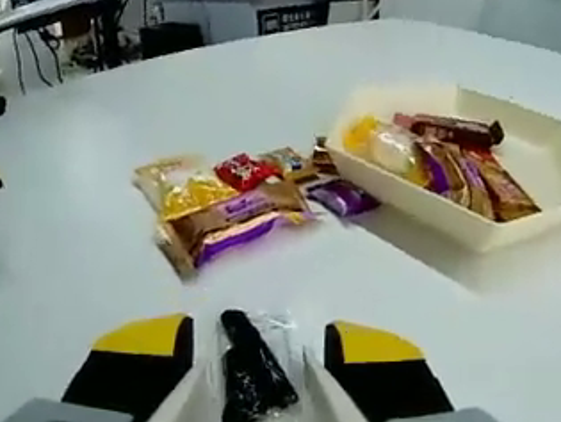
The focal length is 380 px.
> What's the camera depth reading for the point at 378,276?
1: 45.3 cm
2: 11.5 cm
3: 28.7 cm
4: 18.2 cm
4
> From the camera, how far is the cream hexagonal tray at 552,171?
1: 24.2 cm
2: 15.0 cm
1
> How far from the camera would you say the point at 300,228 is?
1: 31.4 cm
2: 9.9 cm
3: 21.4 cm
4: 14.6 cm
3
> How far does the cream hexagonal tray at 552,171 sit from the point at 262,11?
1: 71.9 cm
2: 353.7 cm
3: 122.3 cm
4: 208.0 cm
4
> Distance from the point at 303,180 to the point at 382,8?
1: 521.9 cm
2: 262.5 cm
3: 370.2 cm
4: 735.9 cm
2
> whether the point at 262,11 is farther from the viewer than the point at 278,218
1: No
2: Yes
2
